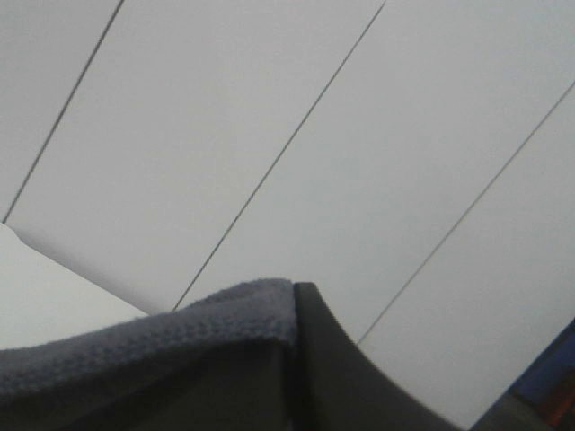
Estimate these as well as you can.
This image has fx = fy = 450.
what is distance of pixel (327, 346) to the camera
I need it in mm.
Roughly 85 mm from the viewpoint.
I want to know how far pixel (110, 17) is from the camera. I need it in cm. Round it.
It's roughly 56 cm from the lens.
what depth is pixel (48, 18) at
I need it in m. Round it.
The camera is 0.56 m from pixel (48, 18).
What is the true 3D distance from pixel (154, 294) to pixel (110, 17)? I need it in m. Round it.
0.38 m
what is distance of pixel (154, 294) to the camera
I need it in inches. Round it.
Looks like 26 in.
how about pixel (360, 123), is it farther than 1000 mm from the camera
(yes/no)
no
